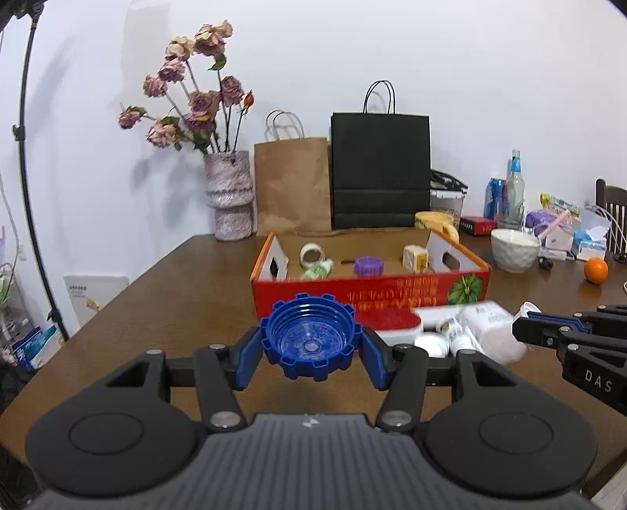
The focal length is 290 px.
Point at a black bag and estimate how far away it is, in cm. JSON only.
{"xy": [379, 179], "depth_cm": 70.6}
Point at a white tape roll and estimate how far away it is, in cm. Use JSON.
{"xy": [312, 254], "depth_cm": 56.7}
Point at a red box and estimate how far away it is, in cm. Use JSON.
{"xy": [447, 261], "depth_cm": 48.8}
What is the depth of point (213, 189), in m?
0.721
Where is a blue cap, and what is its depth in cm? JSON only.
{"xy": [310, 335], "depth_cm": 15.2}
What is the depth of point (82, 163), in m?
0.808
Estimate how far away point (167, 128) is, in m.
0.591
